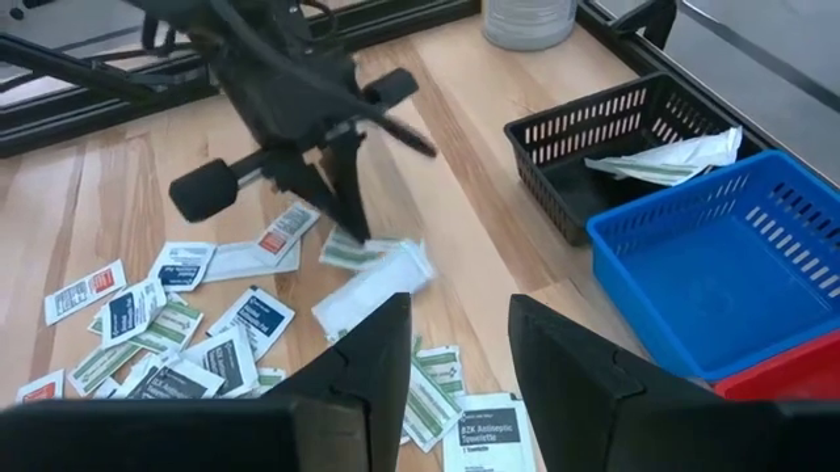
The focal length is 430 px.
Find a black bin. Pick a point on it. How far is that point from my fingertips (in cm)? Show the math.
Where the fingertips would meet: at (462, 308), depth: about 10.9 cm
Black bin: at (643, 116), depth: about 37.5 cm
Forward = object depth - fingertip depth = 37.5 - 10.9 = 26.6 cm
Right of the fingertips: about 18.8 cm
Down from the fingertips: about -12.6 cm
Total distance = sqrt(forward^2 + right^2 + down^2) = sqrt(26.6^2 + 18.8^2 + (-12.6)^2) = 34.9 cm
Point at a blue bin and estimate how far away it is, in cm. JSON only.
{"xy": [715, 253], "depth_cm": 31.1}
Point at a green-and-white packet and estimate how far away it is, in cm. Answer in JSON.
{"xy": [171, 332], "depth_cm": 32.2}
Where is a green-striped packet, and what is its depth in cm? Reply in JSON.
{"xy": [103, 361], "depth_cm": 31.5}
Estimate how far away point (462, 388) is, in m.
0.28
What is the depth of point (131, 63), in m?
0.54
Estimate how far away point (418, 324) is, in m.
0.31
